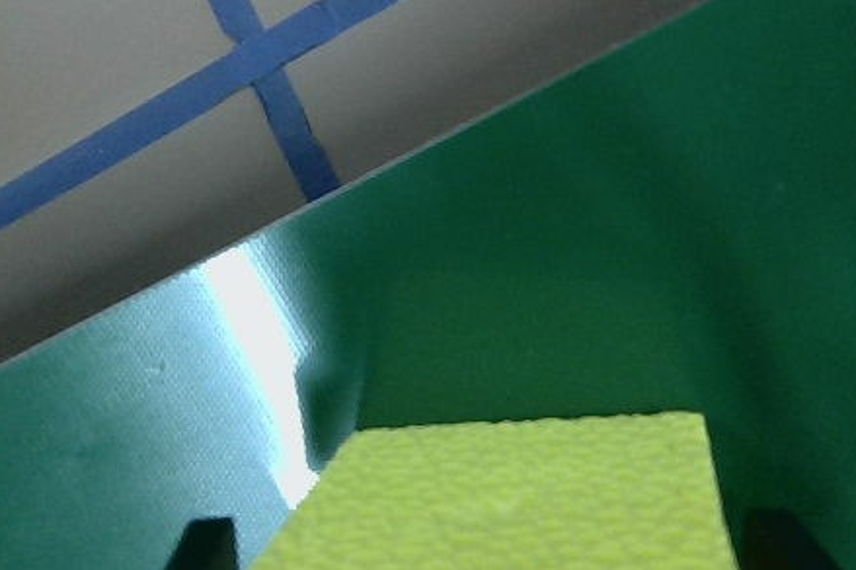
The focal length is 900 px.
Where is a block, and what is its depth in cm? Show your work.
Position in the image: (504, 545)
Edge pixels: (272, 546), (732, 546)
Apparent span = 732 - 272 = 460 px
True span ≈ 6.1 cm
Depth = focal length × true span / apparent span = 900 × 6.1 / 460 = 11.9 cm
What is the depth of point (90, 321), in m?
0.171
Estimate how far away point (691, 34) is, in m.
0.140
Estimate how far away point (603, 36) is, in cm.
20.9
